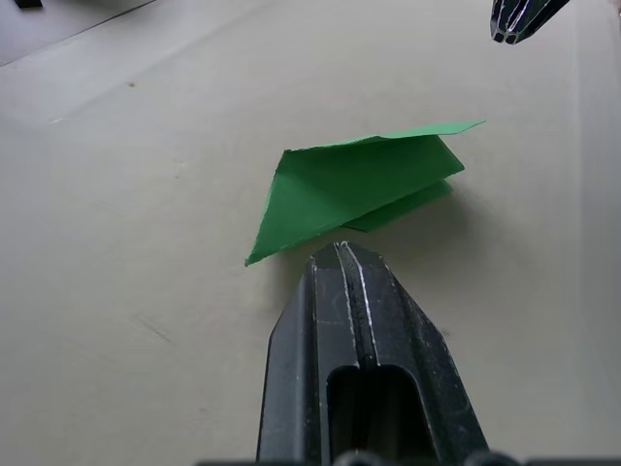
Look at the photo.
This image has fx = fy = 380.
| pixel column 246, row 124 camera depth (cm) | 22 |
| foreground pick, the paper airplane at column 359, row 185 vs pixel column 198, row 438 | pixel column 198, row 438 |
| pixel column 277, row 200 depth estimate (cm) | 14 |
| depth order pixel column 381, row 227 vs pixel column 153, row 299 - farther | pixel column 381, row 227 |
